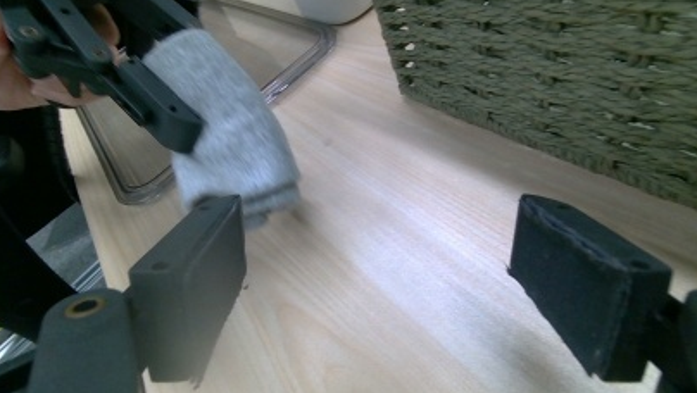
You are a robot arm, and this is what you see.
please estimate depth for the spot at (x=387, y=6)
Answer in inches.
approx. 6.9 inches
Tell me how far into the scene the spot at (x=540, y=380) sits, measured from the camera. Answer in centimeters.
approx. 11.8 centimeters
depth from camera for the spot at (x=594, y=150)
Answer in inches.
approx. 5.7 inches
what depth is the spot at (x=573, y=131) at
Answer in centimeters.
approx. 14.6 centimeters
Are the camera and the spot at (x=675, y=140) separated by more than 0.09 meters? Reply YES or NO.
YES
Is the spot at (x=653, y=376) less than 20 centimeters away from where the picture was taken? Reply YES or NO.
YES
